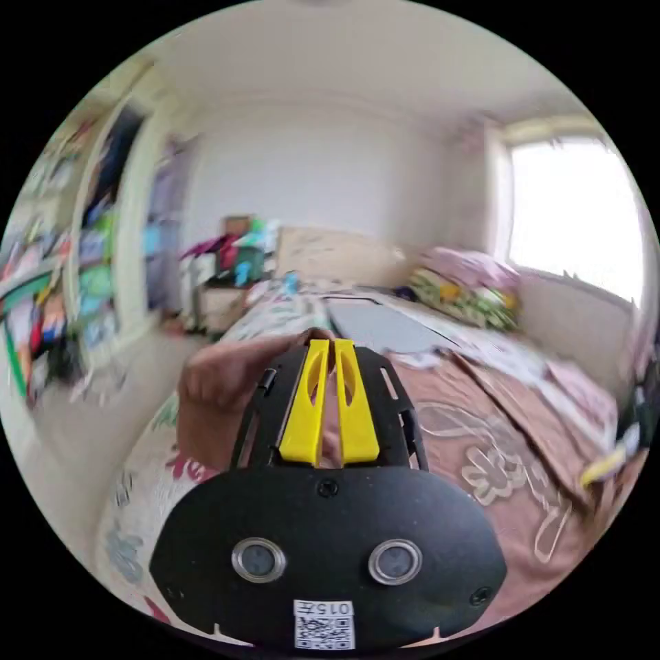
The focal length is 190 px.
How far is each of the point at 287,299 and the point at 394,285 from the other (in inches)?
59.61

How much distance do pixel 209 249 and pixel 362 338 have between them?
1917 mm

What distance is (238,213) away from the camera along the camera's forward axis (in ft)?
6.128

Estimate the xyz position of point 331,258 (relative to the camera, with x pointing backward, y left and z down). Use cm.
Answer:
(-221.7, -0.5, -94.4)

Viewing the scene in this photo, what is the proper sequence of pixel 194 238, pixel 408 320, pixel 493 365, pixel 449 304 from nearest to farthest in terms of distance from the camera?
pixel 493 365 → pixel 408 320 → pixel 449 304 → pixel 194 238

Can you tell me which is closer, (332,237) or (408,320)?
(408,320)

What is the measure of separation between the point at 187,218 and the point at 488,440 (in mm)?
3122

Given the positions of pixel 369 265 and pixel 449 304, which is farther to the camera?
pixel 369 265

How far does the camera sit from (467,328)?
1.238 meters

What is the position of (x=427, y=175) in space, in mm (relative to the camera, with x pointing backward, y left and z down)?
(-1928, -1354, -2260)

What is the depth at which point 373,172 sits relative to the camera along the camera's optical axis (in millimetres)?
1889

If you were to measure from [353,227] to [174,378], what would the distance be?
8.027 feet

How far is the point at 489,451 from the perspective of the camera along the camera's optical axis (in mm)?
281

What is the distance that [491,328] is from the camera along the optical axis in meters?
1.322

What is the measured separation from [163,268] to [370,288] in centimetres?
273.8

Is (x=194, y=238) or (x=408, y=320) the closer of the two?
(x=408, y=320)

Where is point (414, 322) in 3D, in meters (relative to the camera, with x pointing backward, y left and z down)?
(-1.143, -0.519, -0.090)

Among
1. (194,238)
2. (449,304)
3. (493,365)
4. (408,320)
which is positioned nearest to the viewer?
(493,365)

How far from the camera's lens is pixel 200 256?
1.621m

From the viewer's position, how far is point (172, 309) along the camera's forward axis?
2.090m

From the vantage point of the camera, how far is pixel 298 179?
183.2 cm

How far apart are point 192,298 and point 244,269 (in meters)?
0.660

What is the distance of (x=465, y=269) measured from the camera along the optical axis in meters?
1.355
